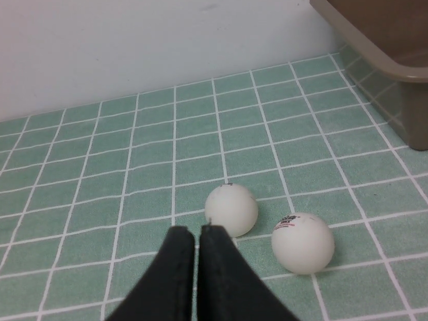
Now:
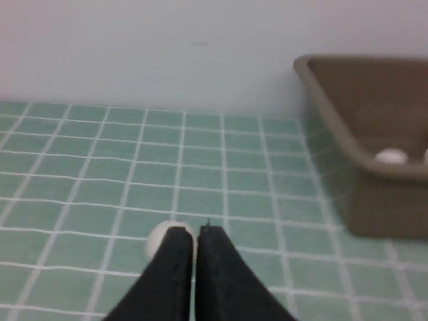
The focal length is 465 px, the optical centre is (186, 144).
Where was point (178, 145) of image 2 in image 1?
[213, 113]
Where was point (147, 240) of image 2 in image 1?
[204, 211]
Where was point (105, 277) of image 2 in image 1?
hidden
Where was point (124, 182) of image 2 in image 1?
[170, 162]
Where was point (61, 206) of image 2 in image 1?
[117, 200]
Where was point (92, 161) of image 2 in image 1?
[134, 150]
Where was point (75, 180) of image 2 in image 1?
[123, 172]
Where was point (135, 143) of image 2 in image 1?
[172, 122]
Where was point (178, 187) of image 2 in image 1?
[223, 152]
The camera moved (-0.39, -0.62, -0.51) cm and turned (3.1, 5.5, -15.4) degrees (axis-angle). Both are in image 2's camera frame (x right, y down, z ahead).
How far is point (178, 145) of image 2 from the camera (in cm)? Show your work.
Same point in image 1: (213, 113)
Lens distortion: small
Corrected for the turn = (213, 113) rotated by (-3.1, -5.5, 15.4) degrees = (173, 140)
Parallax in x = 173 - 178 = -5 px, too small to triangulate
Depth ≈ 49.9 cm
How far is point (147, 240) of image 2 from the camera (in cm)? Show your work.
Same point in image 1: (204, 211)
Lens distortion: small
Corrected for the turn = (204, 211) rotated by (-3.1, -5.5, 15.4) degrees = (138, 233)
Parallax in x = 138 - 147 = -9 px, too small to triangulate
Depth ≈ 35.5 cm
